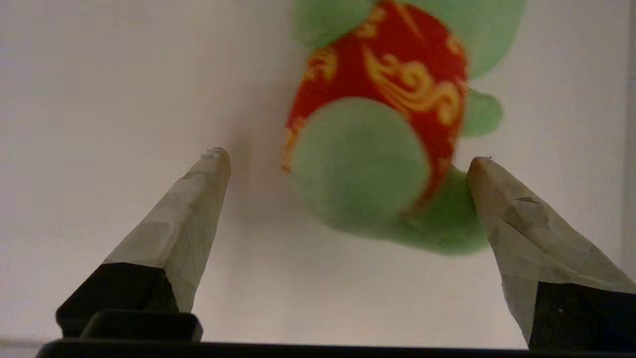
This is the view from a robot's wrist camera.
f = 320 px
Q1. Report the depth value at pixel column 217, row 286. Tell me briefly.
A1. The camera depth at pixel column 217, row 286 is 16.8 cm.

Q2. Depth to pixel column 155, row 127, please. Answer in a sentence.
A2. Pixel column 155, row 127 has a depth from the camera of 16.6 cm.

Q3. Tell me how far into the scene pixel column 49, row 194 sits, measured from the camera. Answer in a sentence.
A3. The camera is separated from pixel column 49, row 194 by 15.1 cm.

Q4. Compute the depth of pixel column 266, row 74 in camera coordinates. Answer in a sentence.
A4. Looking through the camera, pixel column 266, row 74 is about 18.4 cm away.

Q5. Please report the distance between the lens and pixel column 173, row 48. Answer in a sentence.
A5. The z-distance from the camera to pixel column 173, row 48 is 17.2 cm.

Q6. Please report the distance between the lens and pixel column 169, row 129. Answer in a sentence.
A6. The camera's distance to pixel column 169, row 129 comes out to 16.8 cm.

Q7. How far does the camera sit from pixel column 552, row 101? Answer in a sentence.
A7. The camera sees pixel column 552, row 101 at a depth of 22.8 cm.

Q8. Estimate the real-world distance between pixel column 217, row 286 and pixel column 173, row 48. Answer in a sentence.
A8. A string stretched from pixel column 217, row 286 to pixel column 173, row 48 would measure 12.9 cm.

